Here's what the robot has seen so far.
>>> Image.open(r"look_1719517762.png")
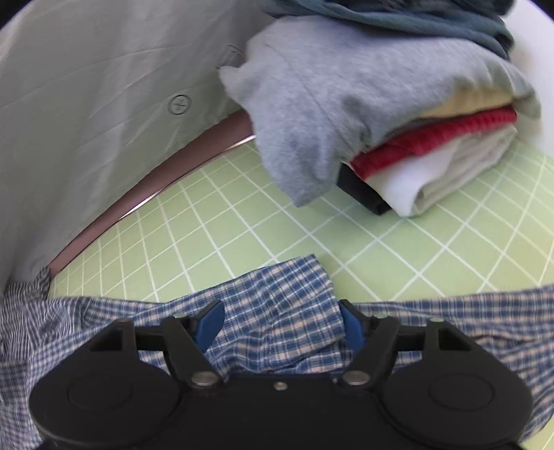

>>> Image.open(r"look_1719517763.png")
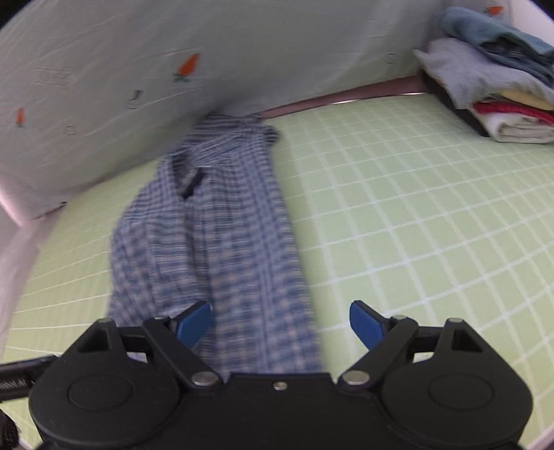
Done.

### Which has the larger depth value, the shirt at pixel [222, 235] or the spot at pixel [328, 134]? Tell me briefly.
The spot at pixel [328, 134].

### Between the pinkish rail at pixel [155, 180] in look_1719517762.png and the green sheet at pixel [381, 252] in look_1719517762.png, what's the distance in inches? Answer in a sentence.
It's about 12.1 in.

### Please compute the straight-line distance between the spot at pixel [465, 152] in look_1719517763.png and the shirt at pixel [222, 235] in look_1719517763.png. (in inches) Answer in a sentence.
I get 15.9 in.

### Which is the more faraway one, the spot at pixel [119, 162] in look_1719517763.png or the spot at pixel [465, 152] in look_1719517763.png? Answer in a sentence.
The spot at pixel [119, 162] in look_1719517763.png is further.

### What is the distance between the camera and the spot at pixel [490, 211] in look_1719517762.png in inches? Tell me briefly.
Looks like 7.5 in.

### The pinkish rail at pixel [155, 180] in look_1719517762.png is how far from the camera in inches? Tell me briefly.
Maybe 13.0 in.

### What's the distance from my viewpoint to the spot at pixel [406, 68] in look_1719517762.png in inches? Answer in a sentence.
It's 4.5 in away.

